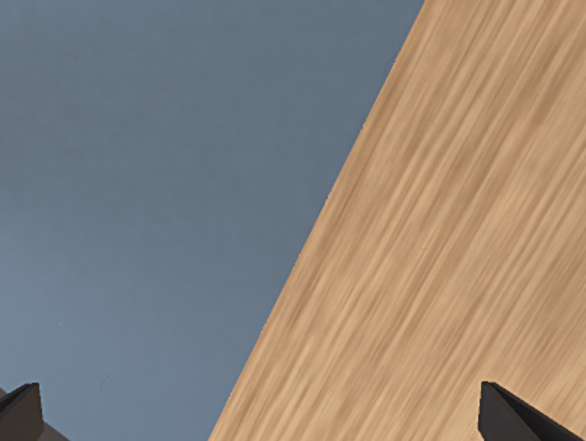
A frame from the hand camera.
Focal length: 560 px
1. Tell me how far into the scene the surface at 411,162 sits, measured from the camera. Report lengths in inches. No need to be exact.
Roughly 13 inches
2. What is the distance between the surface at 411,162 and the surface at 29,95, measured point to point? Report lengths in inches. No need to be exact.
Roughly 9 inches
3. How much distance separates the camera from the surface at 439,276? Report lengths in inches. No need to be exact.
Roughly 13 inches
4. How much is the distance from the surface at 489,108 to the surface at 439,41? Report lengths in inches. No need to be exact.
Roughly 2 inches
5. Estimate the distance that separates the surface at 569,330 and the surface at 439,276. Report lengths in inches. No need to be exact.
Roughly 3 inches
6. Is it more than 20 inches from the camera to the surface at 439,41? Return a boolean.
False
